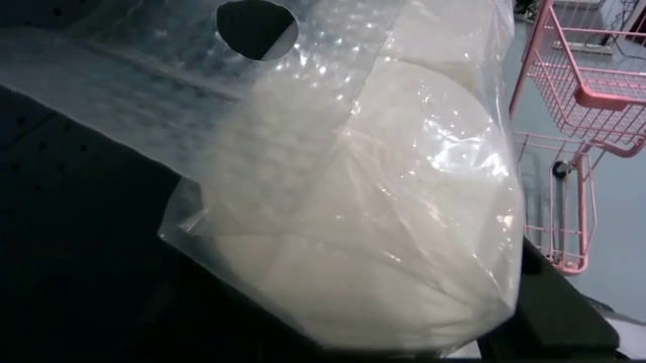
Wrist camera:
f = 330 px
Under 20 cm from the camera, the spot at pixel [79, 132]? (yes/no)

No.

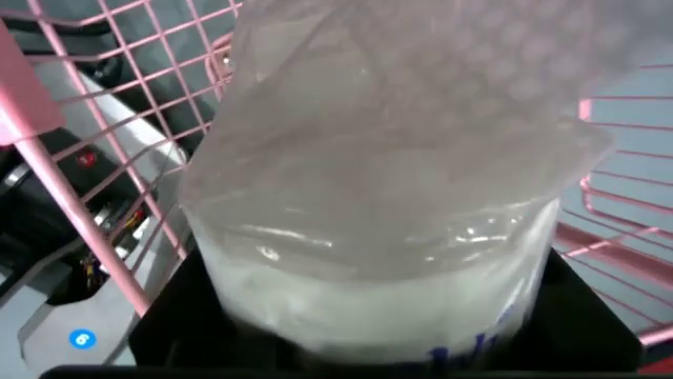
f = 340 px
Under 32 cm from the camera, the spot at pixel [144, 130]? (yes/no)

No.

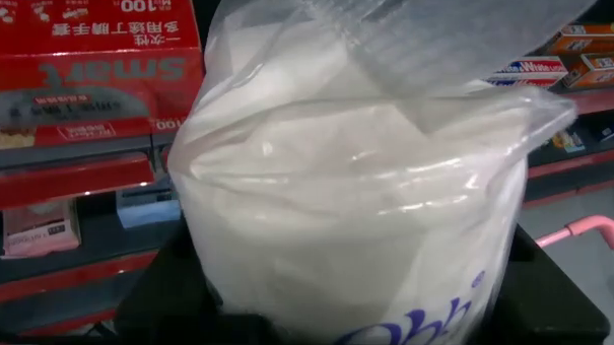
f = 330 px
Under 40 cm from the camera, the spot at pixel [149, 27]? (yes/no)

Yes.

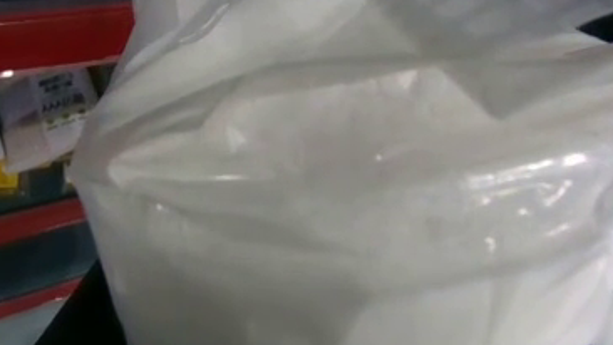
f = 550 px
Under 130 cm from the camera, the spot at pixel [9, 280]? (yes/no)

Yes.

